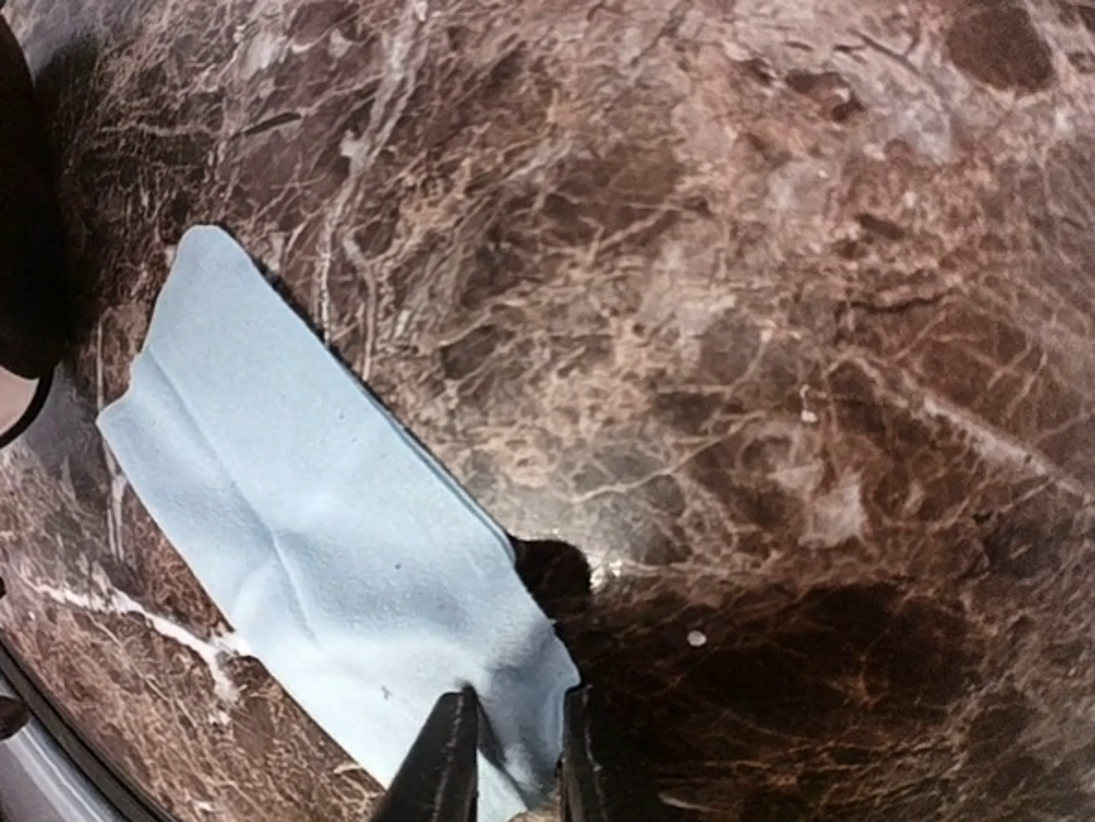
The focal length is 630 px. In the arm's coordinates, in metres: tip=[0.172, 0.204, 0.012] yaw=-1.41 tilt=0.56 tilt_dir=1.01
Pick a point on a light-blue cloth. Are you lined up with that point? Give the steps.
Light-blue cloth: pixel (364, 579)
Spot straight below the gripper: (536, 699)
Gap right in the image ≈ -0.035 m
Gap up in the image ≈ 0.017 m
Image right, in the arm's axes = (cos(yaw), sin(yaw)) = (cos(-1.41), sin(-1.41)) = (0.160, -0.987)
Image up, in the arm's axes = (-sin(yaw), cos(yaw)) = (0.987, 0.160)
Move = gap right × image right + gap up × image up = -0.035 × (0.160, -0.987) + 0.017 × (0.987, 0.160) = (0.011, 0.037) m
New position = tip + move = (0.172, 0.204) + (0.011, 0.037) = (0.183, 0.241) m
Distance to move = √(0.011² + 0.037²) = 0.039 m
Lined up (within 0.02 m)? 0.039 ≥ 0.02, so no
